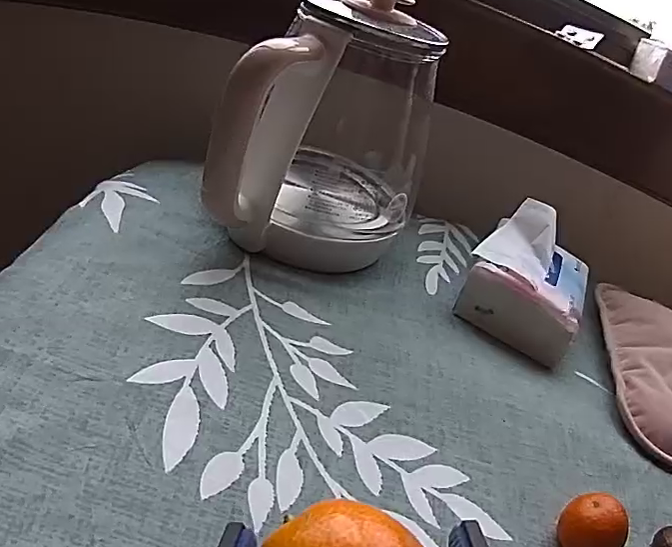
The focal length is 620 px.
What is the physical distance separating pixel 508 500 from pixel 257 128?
0.867 ft

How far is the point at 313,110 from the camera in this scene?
1.320ft

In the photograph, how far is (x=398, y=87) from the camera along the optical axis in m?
0.426

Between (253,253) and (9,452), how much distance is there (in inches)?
10.09

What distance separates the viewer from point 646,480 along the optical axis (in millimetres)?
358

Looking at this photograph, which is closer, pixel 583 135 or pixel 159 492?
pixel 159 492

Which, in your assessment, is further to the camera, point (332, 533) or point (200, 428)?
point (200, 428)

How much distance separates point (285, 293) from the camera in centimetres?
41.1

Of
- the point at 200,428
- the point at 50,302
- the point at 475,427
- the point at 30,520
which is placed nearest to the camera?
the point at 30,520

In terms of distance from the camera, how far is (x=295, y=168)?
0.451m

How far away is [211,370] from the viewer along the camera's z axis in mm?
319

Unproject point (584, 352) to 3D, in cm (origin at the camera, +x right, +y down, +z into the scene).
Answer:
(21.0, 6.2, 48.8)

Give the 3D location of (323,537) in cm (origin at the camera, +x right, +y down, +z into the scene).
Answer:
(-0.3, 4.8, 10.5)

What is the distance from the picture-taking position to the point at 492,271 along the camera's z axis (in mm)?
443

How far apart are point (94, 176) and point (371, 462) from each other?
50.6 centimetres

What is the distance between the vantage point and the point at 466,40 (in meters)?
0.584

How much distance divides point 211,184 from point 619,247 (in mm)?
484

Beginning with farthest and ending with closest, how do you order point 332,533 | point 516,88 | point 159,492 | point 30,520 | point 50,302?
point 516,88 → point 50,302 → point 159,492 → point 30,520 → point 332,533

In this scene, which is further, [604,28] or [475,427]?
[604,28]

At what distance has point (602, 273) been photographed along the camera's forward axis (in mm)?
670

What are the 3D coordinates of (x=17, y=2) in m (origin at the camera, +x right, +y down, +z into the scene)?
(-0.353, -0.320, 0.581)

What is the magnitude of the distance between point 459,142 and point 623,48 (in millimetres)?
238

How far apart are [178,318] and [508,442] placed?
20.8cm
